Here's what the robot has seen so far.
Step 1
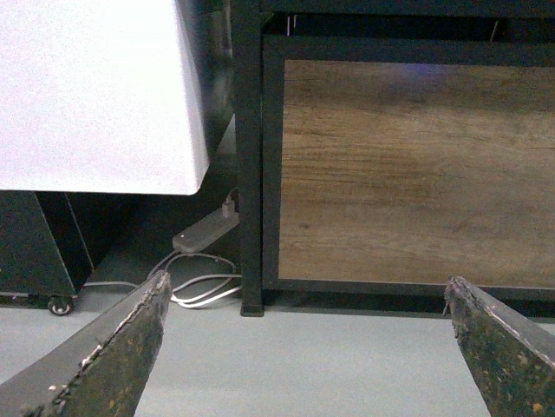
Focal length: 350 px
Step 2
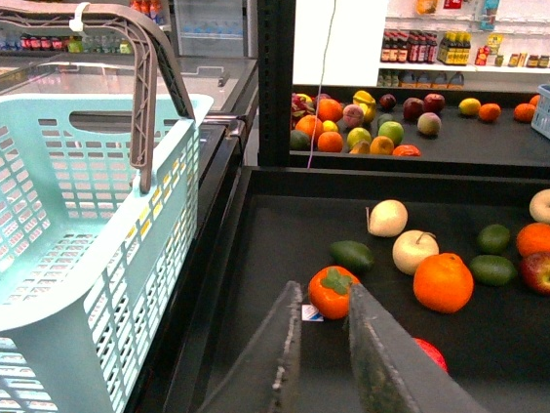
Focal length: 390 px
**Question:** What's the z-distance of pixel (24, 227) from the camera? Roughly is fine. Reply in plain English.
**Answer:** Maybe 51 centimetres.

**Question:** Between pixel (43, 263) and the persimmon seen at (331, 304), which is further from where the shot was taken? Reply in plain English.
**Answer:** My answer is the persimmon seen at (331, 304).

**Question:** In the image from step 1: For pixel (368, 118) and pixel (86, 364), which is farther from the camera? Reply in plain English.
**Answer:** Probably pixel (368, 118).

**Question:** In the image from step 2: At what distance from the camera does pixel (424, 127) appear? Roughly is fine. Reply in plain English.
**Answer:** That's 138 centimetres.

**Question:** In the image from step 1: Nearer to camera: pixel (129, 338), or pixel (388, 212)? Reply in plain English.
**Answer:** Pixel (129, 338) is closer to the camera.

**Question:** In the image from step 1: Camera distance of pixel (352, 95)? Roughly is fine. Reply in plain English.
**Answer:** Approximately 46 centimetres.

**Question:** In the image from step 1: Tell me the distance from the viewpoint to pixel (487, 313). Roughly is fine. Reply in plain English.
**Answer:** About 8 centimetres from the camera.

